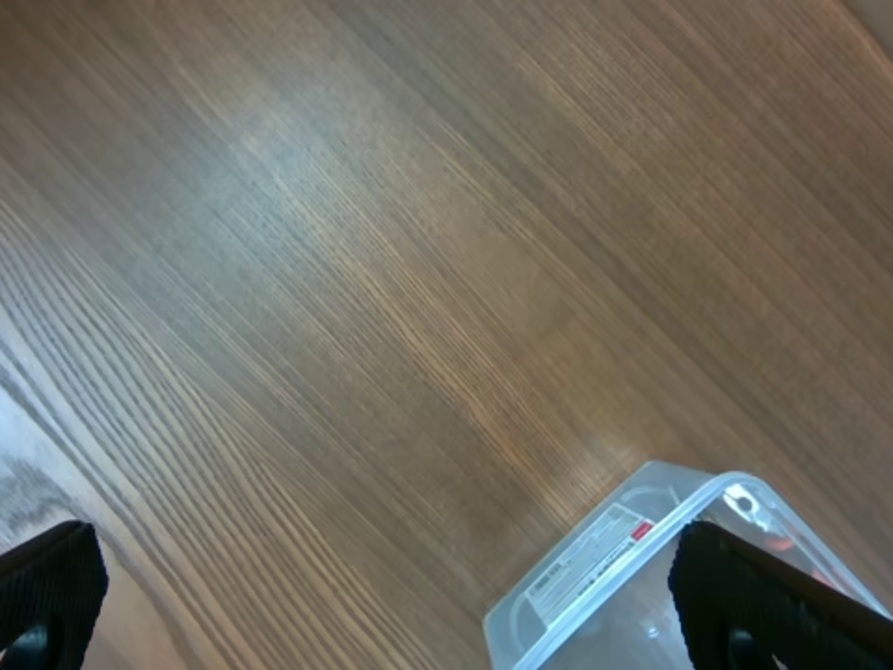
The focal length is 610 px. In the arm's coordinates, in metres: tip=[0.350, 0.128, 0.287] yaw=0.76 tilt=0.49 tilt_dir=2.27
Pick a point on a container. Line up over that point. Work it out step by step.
Container: at (585, 613)
Spot straight below the gripper: (377, 401)
Offset right in the picture ≈ 0.104 m
Offset up in the picture ≈ -0.096 m
Picture right, in the arm's axes = (cos(yaw), sin(yaw)) = (cos(0.76), sin(0.76)) = (0.725, 0.689)
Picture up, in the arm's axes = (-sin(yaw), cos(yaw)) = (-0.689, 0.725)
Move = offset right × picture right + offset up × picture up = 0.104 × (0.725, 0.689) + (-0.096) × (-0.689, 0.725) = (0.142, 0.002) m
Goal = tip + move = (0.350, 0.128) + (0.142, 0.002) = (0.492, 0.130) m
Length of the move = √(0.142² + 0.002²) = 0.142 m
Already lined up (within 0.02 m)? 0.142 ≥ 0.02, so no
